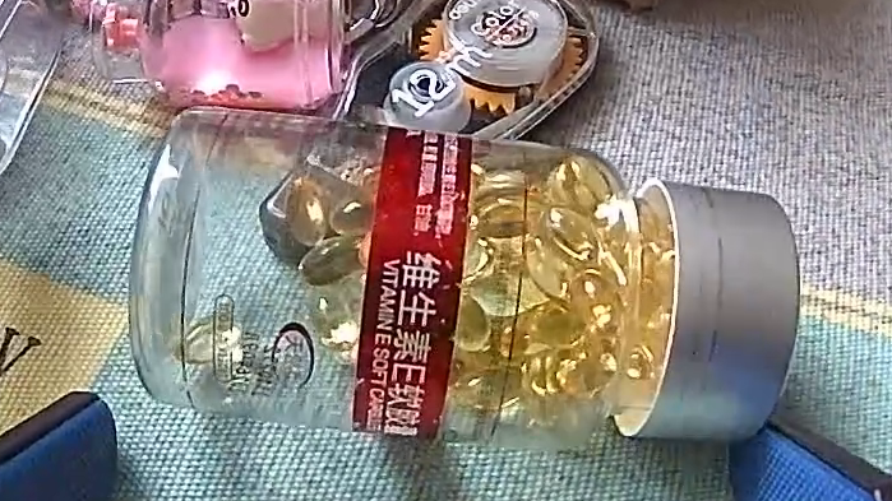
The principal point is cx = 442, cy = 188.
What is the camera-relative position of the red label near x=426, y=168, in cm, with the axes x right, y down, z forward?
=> [0.0, -0.3, 11.8]
